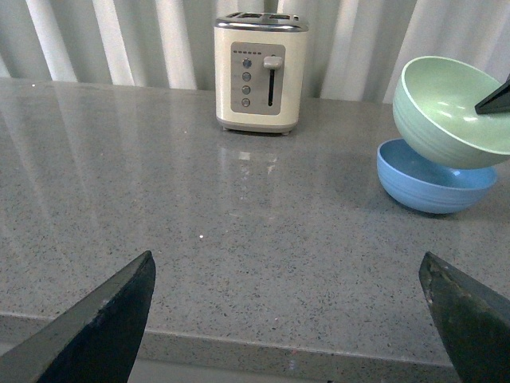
Checking alignment with the blue bowl near <427, 187>: does the arm go left or right?
Right.
Tell me the sideways distance I'd have to cover to line up with the green bowl near <440, 89>. Use cm.
Right 21.8 cm.
What's the forward offset of the green bowl near <440, 89> from the fingertips along the tool axis? Use cm.
Approximately 31.9 cm.
How much more must the gripper move forward for its fingers to be level with the blue bowl near <427, 187>? Use cm.
Approximately 22.1 cm.
